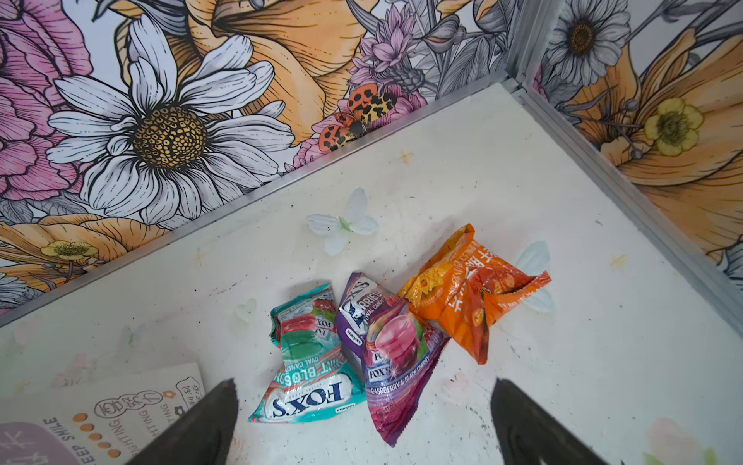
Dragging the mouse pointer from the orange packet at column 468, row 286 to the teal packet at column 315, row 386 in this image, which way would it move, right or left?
left
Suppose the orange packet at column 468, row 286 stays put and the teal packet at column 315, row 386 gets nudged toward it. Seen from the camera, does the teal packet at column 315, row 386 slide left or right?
right
